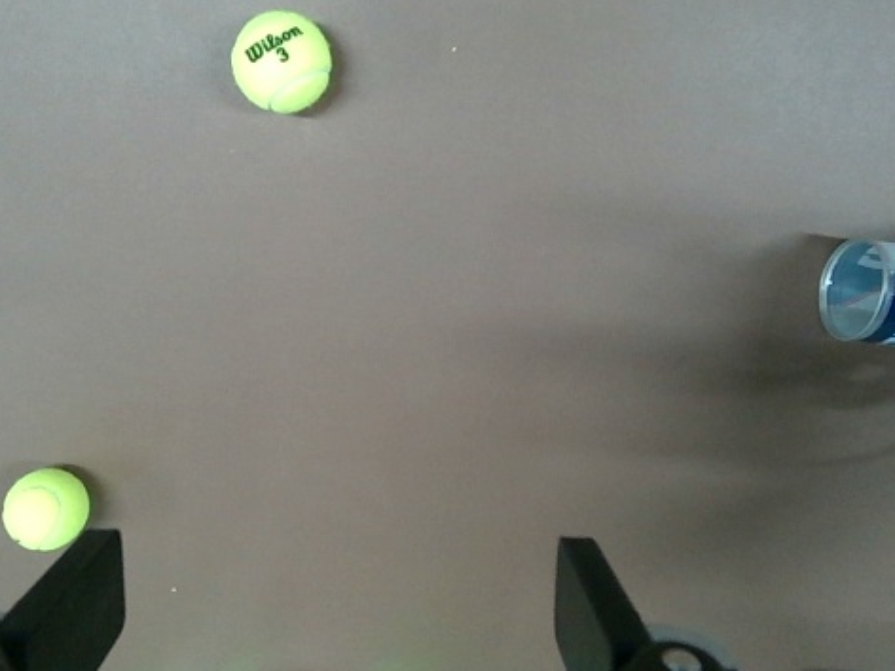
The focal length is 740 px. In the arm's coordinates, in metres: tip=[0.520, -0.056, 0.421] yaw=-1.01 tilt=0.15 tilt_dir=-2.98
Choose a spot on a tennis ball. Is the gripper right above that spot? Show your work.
Tennis ball: at (281, 50)
Spot straight below the gripper: (404, 258)
Error right in the picture ≈ -0.078 m
Error up in the picture ≈ 0.152 m
Picture right, in the arm's axes = (cos(yaw), sin(yaw)) = (cos(-1.01), sin(-1.01)) = (0.532, -0.847)
Picture up, in the arm's axes = (-sin(yaw), cos(yaw)) = (0.847, 0.532)
Move = error right × picture right + error up × picture up = -0.078 × (0.532, -0.847) + 0.152 × (0.847, 0.532) = (0.087, 0.147) m
Goal = tip + move = (0.520, -0.056) + (0.087, 0.147) = (0.607, 0.091) m
Length of the move = √(0.087² + 0.147²) = 0.171 m
Lined up (within 0.02 m)? 0.171 ≥ 0.02, so no
